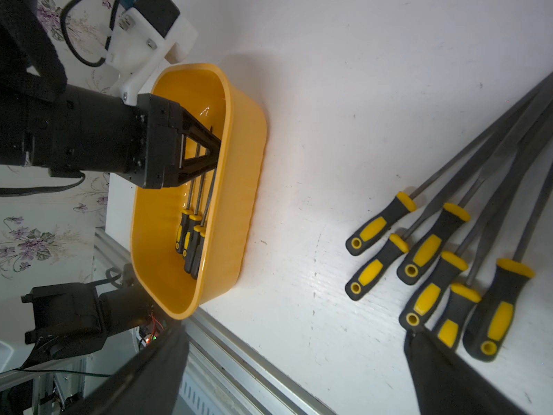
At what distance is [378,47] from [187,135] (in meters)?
0.184

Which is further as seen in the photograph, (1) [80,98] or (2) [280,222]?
(2) [280,222]

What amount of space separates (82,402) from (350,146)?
20.7cm

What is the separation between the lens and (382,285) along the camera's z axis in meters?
0.186

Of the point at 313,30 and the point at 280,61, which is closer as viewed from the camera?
the point at 313,30

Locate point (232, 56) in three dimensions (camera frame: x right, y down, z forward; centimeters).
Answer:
(-5.6, -18.1, 30.4)

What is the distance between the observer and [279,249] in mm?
251

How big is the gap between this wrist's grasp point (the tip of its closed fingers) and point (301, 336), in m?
0.157

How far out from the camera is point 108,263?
0.550m

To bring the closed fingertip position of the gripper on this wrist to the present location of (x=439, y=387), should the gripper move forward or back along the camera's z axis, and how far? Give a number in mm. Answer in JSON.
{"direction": "back", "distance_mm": 20}

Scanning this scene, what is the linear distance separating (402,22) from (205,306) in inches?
14.34

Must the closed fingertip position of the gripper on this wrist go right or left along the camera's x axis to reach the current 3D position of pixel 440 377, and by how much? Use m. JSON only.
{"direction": "right", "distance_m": 0.046}

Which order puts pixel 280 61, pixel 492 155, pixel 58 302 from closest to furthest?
pixel 492 155, pixel 280 61, pixel 58 302

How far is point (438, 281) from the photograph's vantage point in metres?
0.151

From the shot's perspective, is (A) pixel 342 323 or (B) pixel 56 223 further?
(B) pixel 56 223

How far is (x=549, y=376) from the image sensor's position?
12.5cm

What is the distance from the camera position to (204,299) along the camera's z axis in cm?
24.5

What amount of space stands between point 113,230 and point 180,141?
0.438m

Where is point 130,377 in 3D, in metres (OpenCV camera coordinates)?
(-0.044, 0.048, 0.074)

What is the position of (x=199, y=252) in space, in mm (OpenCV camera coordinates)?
(-98, 54, 306)

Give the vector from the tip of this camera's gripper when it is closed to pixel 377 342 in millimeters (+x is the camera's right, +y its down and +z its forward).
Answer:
(77, 54, 92)

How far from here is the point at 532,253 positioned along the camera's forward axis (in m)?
0.130

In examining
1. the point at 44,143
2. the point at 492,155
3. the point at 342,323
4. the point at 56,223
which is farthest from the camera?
the point at 56,223

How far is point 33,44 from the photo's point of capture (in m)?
0.143

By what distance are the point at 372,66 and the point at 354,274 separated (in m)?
0.167

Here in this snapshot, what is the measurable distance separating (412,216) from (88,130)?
24.6 centimetres

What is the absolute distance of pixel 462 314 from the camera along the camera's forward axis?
14.3 centimetres
